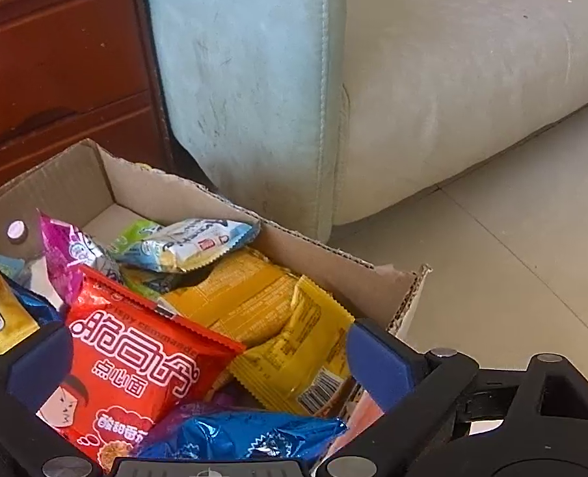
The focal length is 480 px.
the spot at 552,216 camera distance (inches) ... 34.1
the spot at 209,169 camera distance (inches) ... 24.9
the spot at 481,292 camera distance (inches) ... 29.5
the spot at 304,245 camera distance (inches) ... 12.0
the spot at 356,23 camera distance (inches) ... 21.6
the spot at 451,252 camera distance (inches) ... 31.5
